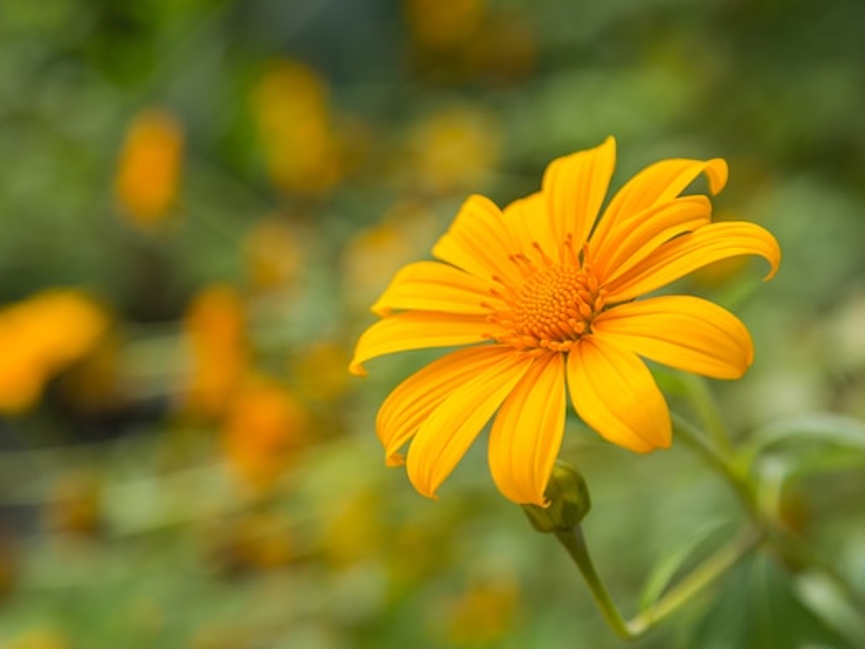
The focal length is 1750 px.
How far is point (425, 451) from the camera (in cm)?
33.9
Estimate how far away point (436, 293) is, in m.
0.378
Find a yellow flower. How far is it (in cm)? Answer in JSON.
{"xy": [558, 319], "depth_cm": 36.3}
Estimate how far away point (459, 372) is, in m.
0.359
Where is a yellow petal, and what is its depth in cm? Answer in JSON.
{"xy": [694, 256], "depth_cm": 34.2}
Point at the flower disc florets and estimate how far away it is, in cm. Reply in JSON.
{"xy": [545, 306], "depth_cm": 36.4}
